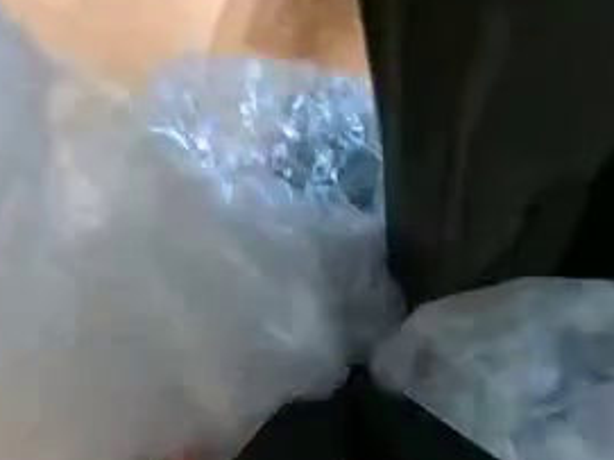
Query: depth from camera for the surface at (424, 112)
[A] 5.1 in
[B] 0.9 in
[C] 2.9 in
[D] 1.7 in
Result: C
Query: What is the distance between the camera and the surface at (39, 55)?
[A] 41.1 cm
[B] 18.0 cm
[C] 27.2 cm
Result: B
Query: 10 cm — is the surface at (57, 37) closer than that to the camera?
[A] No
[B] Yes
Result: A
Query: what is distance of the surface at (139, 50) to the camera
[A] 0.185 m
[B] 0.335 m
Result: A
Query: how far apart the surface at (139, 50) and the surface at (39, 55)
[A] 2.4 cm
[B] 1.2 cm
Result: A
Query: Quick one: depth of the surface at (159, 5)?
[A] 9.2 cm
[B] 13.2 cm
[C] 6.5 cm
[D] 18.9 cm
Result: D
